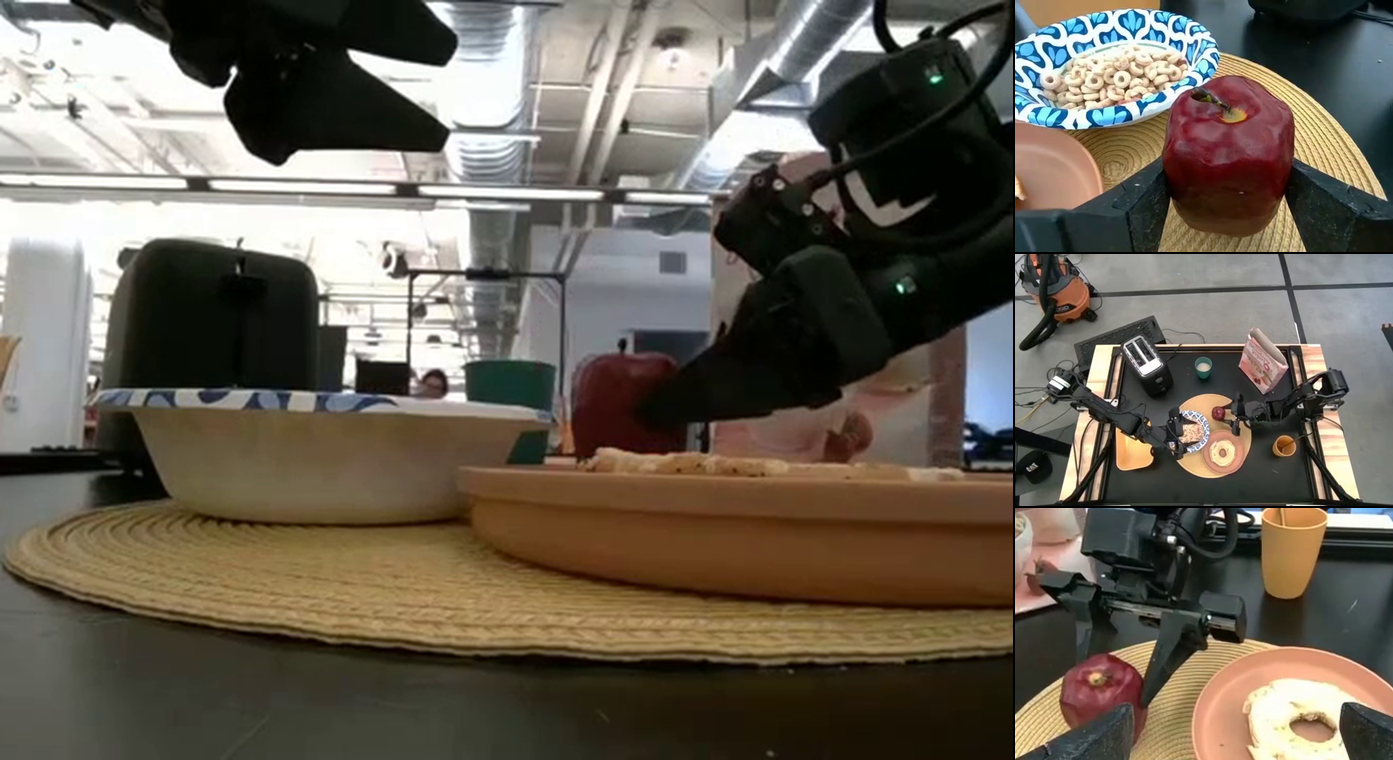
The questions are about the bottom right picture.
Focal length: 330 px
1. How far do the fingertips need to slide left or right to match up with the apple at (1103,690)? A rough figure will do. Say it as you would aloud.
Eight centimetres left.
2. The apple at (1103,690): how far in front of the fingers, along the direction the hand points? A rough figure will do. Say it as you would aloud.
Twelve centimetres.
